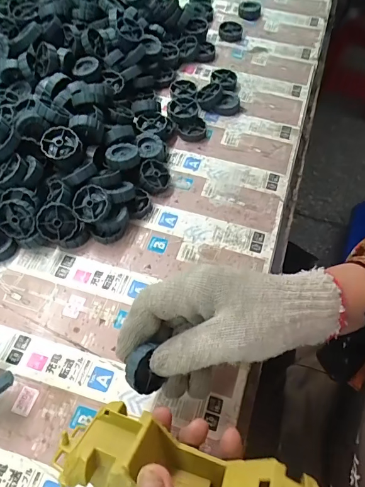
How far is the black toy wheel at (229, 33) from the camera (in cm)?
55.6
